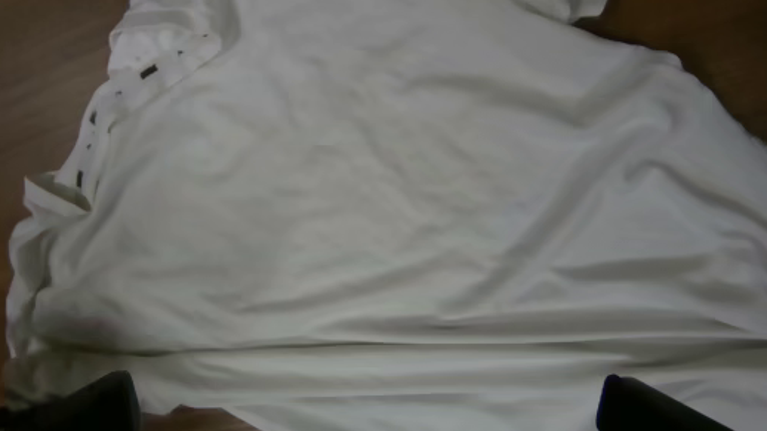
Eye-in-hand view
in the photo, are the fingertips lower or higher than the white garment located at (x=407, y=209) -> Lower.
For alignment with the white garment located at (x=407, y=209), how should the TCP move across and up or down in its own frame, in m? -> 0.018 m right, 0.060 m down.
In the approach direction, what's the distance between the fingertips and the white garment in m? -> 0.235 m.
